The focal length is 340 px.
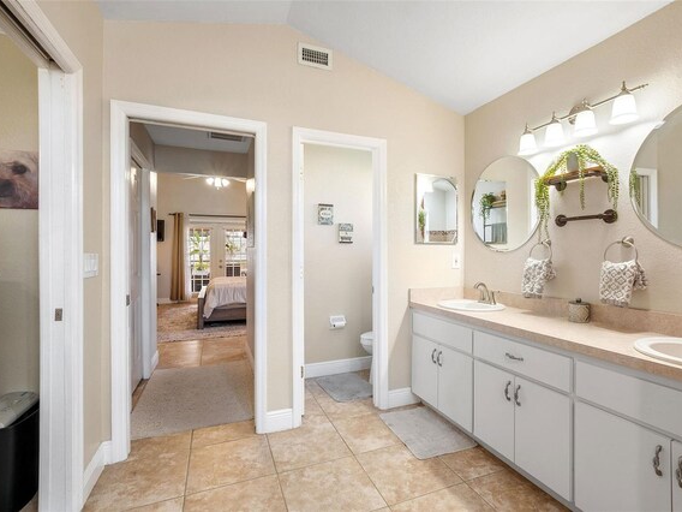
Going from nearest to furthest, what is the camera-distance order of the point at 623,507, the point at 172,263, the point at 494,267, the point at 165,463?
the point at 623,507 < the point at 165,463 < the point at 494,267 < the point at 172,263

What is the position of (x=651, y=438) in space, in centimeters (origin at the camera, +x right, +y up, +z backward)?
(116, -68, -124)

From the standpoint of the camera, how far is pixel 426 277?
2797mm

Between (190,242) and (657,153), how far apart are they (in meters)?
8.56

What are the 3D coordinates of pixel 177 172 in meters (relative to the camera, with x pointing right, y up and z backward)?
(-2.03, 1.04, -4.24)

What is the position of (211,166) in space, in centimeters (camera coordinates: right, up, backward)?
(-166, 115, -440)

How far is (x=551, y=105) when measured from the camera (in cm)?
219

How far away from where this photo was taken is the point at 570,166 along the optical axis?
206 cm

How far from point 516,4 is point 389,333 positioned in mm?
2237

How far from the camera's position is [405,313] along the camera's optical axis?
2.74 meters

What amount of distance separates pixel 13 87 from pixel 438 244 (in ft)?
9.44

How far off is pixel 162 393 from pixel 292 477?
172 cm

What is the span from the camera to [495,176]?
2610 millimetres

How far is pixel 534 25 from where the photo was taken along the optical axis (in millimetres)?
1900

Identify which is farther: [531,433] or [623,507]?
[531,433]

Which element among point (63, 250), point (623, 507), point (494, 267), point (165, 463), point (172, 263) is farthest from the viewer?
point (172, 263)

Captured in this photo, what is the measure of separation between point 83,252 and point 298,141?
1442mm

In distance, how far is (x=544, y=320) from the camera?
1973 mm

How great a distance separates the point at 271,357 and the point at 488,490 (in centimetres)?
149

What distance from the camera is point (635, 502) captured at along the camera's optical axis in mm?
1284

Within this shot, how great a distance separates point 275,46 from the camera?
92.9 inches

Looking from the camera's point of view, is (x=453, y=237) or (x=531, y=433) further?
(x=453, y=237)

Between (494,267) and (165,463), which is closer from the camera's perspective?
(165,463)
